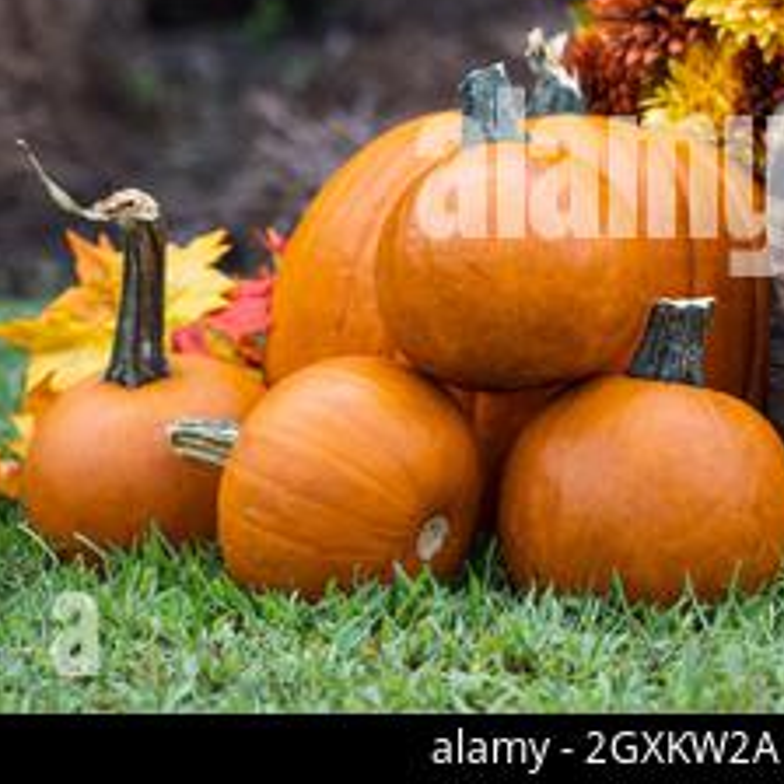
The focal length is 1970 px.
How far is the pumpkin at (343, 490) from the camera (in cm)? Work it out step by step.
Edge pixels: (171, 444), (479, 444)
Actual span ≈ 37.0 cm
Span in the image = 479 - 171 = 308 px
Depth = focal length * actual span / span in the image = 1970 * 37.0 / 308 = 236.7 cm
